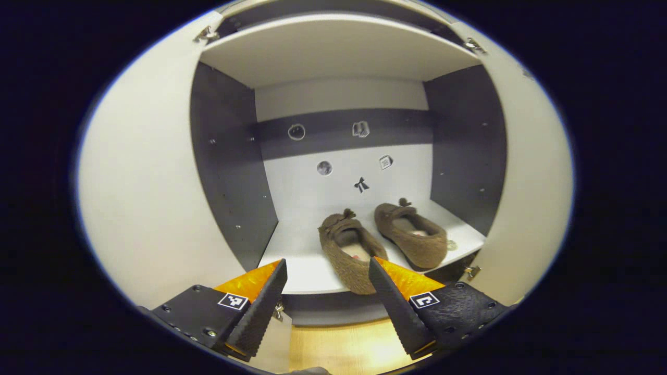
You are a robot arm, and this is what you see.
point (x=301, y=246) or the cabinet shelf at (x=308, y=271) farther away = Point (x=301, y=246)
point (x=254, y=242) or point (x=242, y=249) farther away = Point (x=254, y=242)
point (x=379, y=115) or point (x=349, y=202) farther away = Point (x=349, y=202)
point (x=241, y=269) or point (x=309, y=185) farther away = Point (x=309, y=185)
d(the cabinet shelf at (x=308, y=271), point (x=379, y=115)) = 17.4 inches
